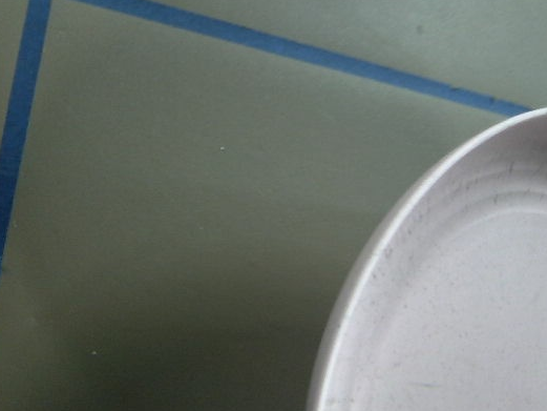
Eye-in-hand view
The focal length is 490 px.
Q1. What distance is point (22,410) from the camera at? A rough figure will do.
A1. 9 inches.

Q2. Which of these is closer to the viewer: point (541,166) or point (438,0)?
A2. Point (541,166).

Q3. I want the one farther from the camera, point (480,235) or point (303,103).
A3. Point (303,103).

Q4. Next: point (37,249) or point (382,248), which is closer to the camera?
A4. Point (382,248).

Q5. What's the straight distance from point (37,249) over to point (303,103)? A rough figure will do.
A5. 6 inches.

